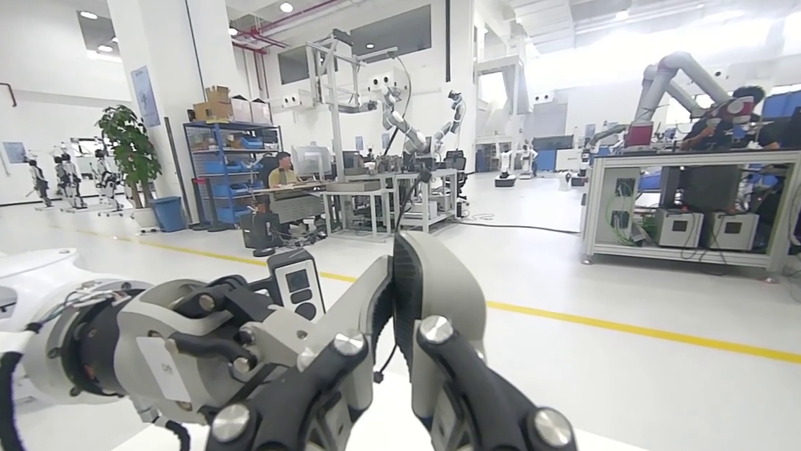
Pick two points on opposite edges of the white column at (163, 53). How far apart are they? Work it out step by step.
Actual span ≈ 126.2 cm
Endpoints: (124, 63), (229, 37)
Span in pixels = √((229 − 124)² + (63 − 37)²) = 108 px
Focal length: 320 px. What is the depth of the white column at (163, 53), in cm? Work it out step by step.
Distance from the camera = focal length × actual span ÷ span in pixels = 320 × 126.2 ÷ 108 = 373.9 cm
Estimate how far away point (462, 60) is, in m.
5.945
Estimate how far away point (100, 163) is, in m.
5.510
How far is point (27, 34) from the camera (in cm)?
537.2
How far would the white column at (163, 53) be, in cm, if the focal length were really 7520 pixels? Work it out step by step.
Distance from the camera = focal length × actual span ÷ span in pixels = 7520 × 126.2 ÷ 108 = 8787.3 cm
